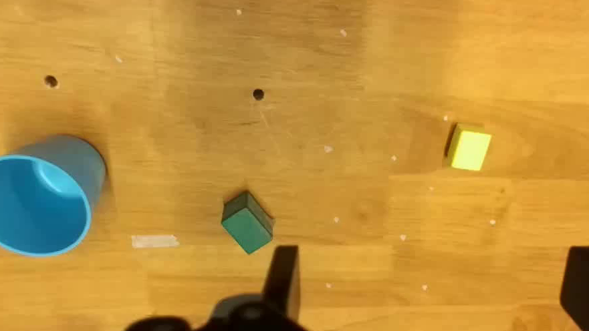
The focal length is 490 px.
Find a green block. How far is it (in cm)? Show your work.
Pixel: (246, 224)
Edge pixels: (229, 199), (265, 245)
Apparent span = sqrt((265 - 229)^2 + (245 - 199)^2) = 58 px
Real span ≈ 5.2 cm
Depth = focal length * real span / apparent span = 490 * 5.2 / 58 = 43.9 cm
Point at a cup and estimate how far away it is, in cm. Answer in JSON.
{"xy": [32, 199], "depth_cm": 38.7}
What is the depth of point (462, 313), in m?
0.537
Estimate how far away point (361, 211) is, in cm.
46.9
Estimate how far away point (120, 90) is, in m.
0.390
